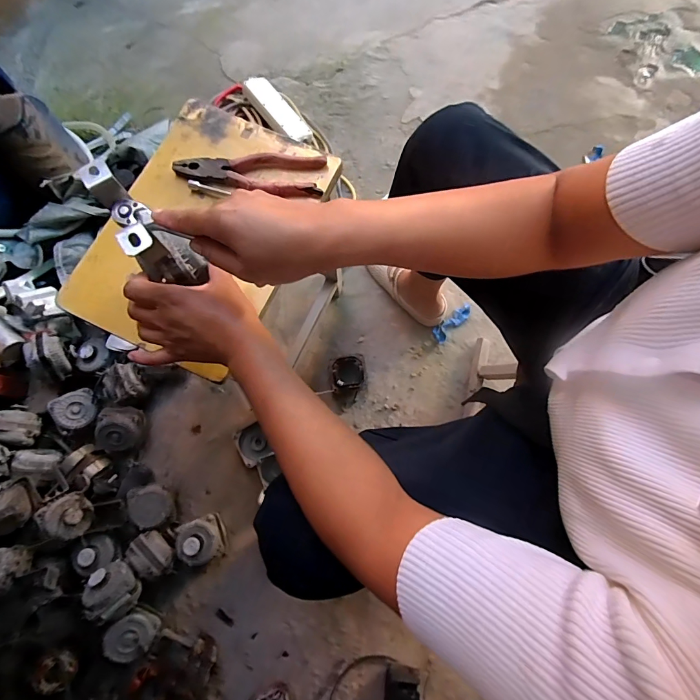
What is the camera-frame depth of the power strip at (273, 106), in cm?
103.3
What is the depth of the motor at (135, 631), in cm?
69.5
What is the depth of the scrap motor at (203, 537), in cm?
76.7
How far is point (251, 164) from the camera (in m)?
0.493
